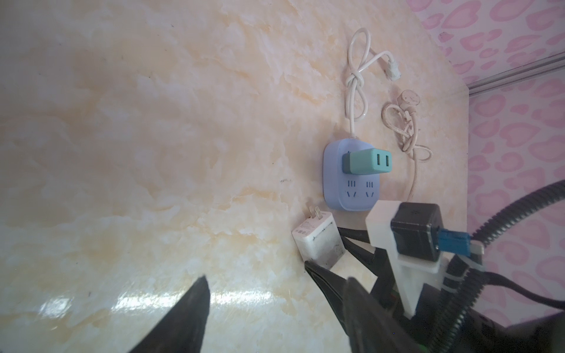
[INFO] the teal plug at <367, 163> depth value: 9.4 in.
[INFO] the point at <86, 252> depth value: 6.1 in.
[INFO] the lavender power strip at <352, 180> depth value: 11.0 in.
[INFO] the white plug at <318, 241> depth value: 9.5 in.
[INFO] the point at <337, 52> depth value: 12.8 in.
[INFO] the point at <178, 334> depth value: 2.6 in.
